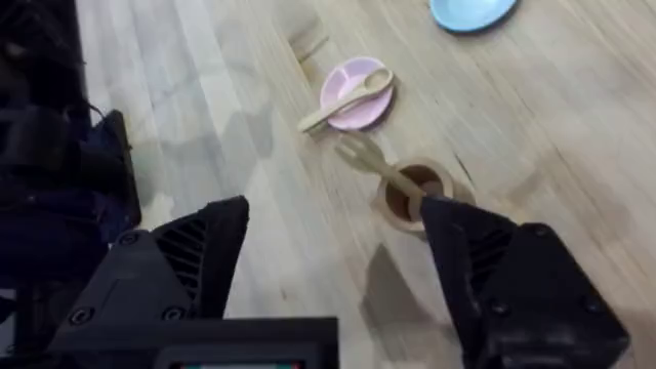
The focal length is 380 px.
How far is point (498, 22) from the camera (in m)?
0.34
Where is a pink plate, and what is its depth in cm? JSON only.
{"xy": [350, 73], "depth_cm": 39.0}
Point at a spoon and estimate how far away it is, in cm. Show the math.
Location: (376, 81)
Endpoints: (303, 131), (391, 72)
Size in pixels = √((391 - 303)² + (131 - 72)²) = 106 px
True size ≈ 10.6 cm
Distance = focal length · true size / size in pixels = 380 · 10.6 / 106 = 38.0 cm
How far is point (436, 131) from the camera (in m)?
0.34
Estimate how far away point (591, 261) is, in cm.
26.5
